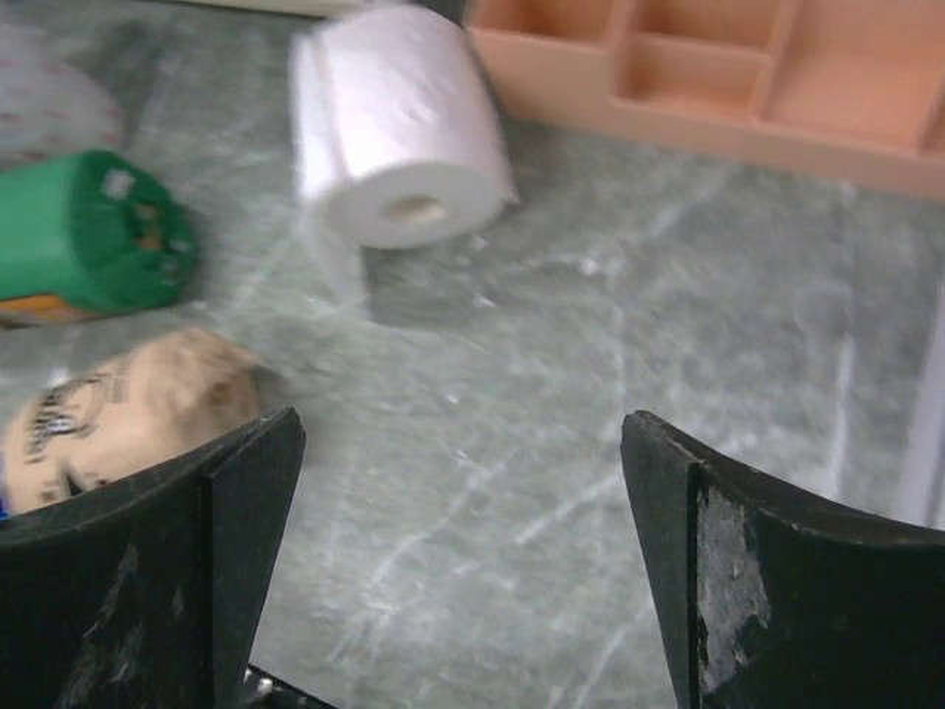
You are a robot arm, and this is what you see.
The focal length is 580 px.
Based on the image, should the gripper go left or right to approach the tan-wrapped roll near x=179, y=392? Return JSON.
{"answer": "left"}
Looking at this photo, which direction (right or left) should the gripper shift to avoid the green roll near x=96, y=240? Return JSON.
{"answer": "right"}
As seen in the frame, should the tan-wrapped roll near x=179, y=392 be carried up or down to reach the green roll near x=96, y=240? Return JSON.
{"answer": "up"}
